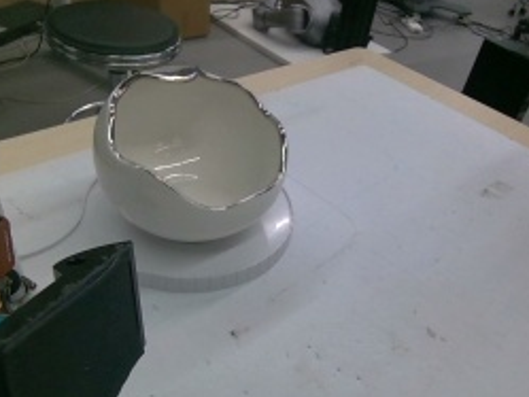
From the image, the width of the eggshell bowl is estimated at 130mm.
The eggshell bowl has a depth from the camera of 372mm.
